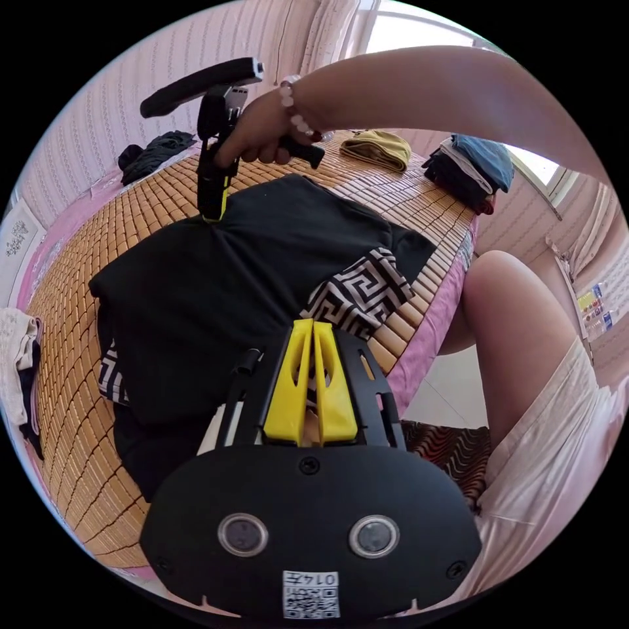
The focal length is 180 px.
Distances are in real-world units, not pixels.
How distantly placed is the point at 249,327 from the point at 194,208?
277 millimetres

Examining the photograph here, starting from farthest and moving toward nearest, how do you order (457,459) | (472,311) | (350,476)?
(472,311)
(457,459)
(350,476)

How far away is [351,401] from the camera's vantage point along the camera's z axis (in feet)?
0.239

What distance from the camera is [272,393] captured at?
0.244 ft

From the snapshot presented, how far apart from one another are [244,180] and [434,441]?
0.660m

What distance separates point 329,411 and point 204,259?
0.223 metres

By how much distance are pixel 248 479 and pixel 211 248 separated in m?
0.244

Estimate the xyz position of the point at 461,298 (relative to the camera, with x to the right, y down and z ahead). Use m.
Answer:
(0.294, -0.046, 0.306)

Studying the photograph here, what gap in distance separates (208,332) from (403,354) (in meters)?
0.206

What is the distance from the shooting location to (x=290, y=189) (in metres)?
0.279

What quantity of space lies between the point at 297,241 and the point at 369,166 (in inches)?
18.20

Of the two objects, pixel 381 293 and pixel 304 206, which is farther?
pixel 304 206

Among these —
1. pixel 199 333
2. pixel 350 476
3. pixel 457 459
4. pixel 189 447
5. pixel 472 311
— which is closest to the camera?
pixel 350 476

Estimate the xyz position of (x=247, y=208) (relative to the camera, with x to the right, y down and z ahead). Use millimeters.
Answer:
(-109, -175, 246)

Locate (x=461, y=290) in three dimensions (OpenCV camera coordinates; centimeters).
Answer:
(28.6, -6.0, 29.6)

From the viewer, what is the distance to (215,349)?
156 mm

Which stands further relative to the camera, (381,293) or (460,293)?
(460,293)

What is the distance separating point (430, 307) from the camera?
222mm

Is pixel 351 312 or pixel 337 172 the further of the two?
pixel 337 172

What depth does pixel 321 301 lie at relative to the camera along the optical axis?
0.182 m

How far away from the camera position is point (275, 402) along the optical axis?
2.76 inches

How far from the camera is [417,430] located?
329mm

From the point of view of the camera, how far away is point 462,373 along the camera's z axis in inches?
29.82
